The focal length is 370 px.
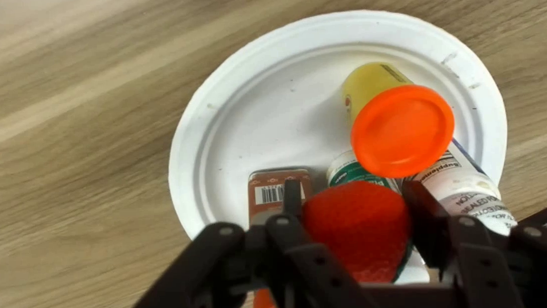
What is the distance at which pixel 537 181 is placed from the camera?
0.905ft

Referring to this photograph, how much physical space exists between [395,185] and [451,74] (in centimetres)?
7.1

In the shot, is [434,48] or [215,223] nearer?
[215,223]

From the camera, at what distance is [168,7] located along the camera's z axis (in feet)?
0.64

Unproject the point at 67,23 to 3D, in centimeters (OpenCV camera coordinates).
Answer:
(-10.8, -6.8, 19.5)

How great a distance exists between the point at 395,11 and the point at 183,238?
213 mm

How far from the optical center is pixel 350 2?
198mm

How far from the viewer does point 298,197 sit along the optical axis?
14.5cm

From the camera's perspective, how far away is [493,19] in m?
0.21

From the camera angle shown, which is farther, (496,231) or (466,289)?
(496,231)

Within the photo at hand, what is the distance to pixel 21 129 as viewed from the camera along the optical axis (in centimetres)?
22.5

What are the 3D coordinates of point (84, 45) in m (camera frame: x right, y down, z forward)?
(-0.102, -0.059, 0.202)

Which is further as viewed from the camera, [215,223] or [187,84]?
[187,84]

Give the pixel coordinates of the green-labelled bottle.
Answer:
[357,172]

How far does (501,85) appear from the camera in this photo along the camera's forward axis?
23.0cm

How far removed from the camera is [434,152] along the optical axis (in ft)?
0.61

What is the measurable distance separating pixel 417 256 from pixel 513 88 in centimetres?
13.8

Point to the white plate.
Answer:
(269, 109)

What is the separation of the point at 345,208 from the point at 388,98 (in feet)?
0.19
